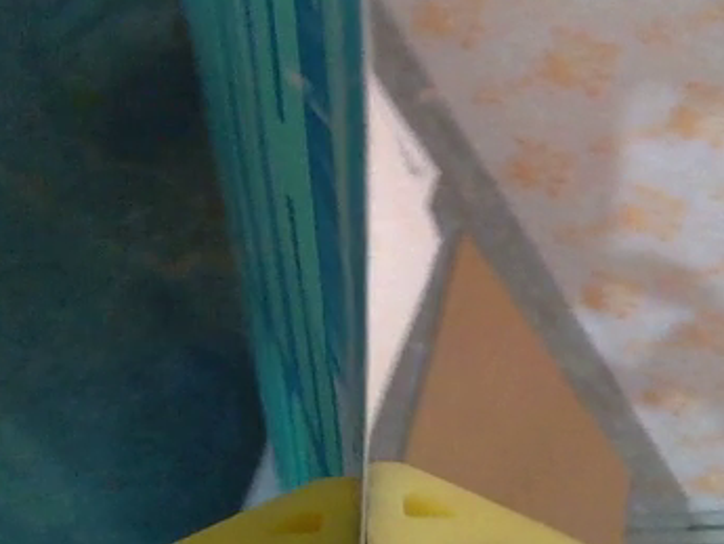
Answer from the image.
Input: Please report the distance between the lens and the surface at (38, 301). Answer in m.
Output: 0.288 m
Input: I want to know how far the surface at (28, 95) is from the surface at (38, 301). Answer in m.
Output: 0.077 m
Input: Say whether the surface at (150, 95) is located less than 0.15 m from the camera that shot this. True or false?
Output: false
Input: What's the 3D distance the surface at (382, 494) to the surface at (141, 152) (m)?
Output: 0.282 m
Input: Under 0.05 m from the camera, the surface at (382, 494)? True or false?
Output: false
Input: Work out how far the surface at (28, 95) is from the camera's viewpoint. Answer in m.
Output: 0.300 m
